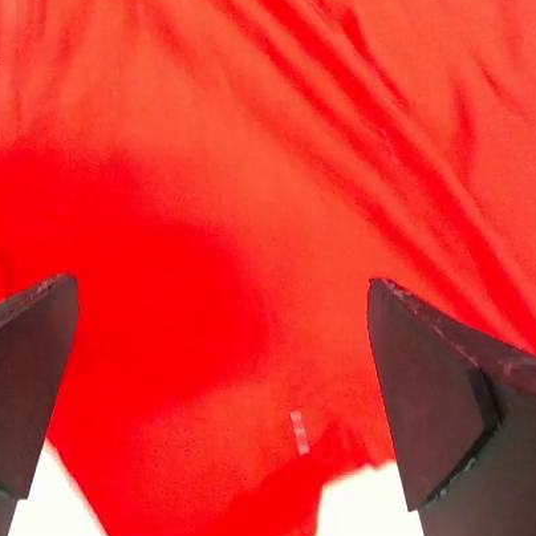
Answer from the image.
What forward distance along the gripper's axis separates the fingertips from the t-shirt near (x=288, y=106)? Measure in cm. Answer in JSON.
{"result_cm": 13.7}
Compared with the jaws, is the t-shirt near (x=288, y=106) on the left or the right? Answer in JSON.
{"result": "right"}
